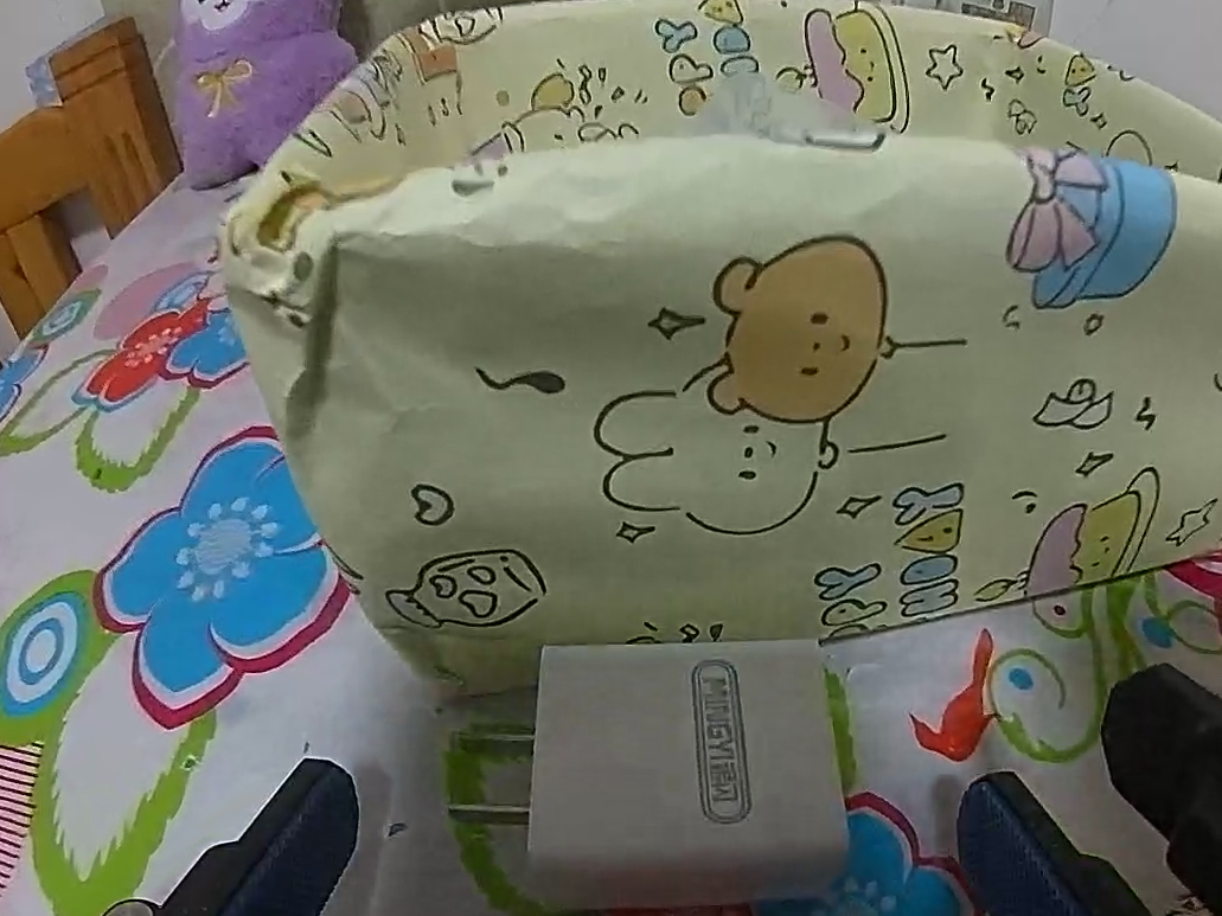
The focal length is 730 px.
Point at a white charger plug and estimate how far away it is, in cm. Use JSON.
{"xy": [688, 781], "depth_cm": 10.0}
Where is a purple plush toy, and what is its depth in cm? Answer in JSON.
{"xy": [260, 44], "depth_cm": 31.2}
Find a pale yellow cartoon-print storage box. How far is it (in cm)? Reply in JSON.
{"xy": [582, 375], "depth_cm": 7.5}
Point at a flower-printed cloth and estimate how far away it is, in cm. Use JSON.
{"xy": [101, 627], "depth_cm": 15.1}
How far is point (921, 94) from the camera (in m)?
0.183
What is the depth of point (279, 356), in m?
0.067
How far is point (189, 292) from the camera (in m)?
0.269
